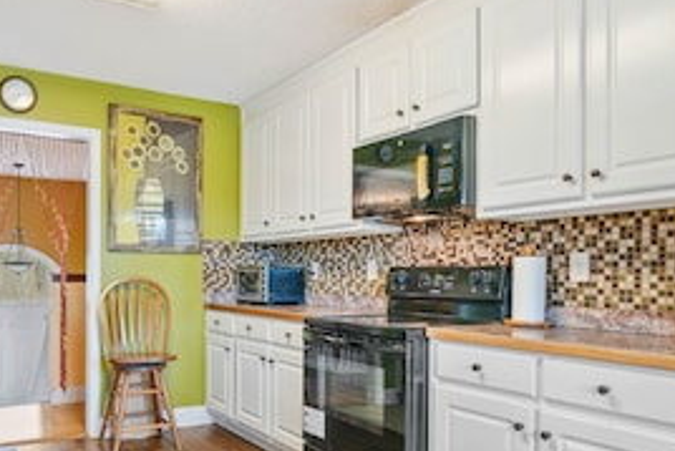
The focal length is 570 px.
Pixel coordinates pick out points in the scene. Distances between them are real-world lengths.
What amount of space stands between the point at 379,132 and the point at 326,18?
63 cm

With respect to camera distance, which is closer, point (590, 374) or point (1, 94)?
point (590, 374)

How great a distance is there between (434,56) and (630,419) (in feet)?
5.61

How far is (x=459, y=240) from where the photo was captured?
3019 mm

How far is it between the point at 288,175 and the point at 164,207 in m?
0.95

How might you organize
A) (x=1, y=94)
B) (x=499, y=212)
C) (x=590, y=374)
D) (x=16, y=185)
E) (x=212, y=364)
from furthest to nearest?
(x=16, y=185), (x=212, y=364), (x=1, y=94), (x=499, y=212), (x=590, y=374)

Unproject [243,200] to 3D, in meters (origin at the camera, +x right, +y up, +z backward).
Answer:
(-0.75, 0.17, -4.21)

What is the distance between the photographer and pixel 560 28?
7.41 feet

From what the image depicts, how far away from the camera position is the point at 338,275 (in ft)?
12.6

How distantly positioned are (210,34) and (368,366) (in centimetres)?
192

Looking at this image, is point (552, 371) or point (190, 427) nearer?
point (552, 371)

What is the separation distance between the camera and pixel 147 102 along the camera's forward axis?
12.8 ft

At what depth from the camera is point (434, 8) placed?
2.76m

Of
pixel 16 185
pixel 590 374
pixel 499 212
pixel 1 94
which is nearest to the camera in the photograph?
pixel 590 374

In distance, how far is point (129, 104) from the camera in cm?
382

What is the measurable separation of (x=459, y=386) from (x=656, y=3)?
1415 mm

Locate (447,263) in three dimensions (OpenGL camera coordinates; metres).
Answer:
(0.52, -0.21, -3.06)

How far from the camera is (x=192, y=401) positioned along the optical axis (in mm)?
3897

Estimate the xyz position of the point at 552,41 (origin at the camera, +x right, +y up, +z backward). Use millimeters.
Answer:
(750, 659, -2276)

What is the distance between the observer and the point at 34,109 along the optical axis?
3.42 m

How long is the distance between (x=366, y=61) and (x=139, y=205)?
1.81 metres

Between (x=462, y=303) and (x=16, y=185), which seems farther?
(x=16, y=185)

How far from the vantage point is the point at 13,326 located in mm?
5188
